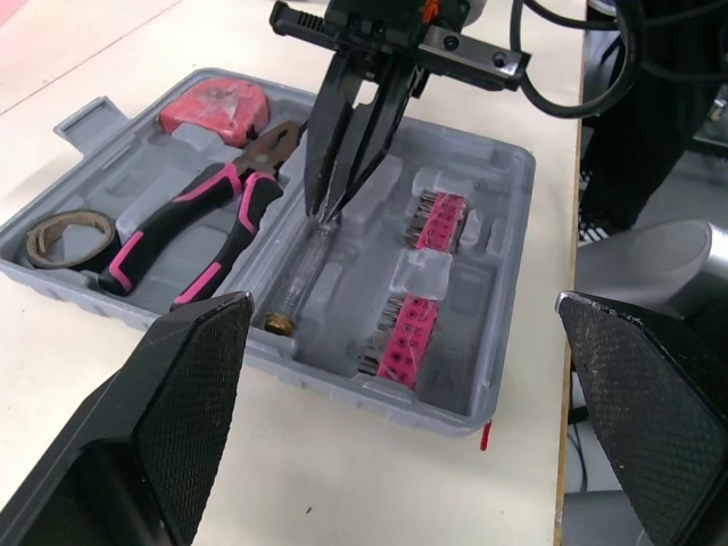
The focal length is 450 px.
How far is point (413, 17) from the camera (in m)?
0.166
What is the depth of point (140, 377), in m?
0.063
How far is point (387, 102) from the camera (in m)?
0.186
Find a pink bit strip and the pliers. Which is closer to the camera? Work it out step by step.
Pink bit strip: at (413, 329), depth ≈ 20.7 cm
Pliers: at (248, 176), depth ≈ 26.2 cm
Comparison: 20.7 < 26.2
Closer to the camera: pink bit strip
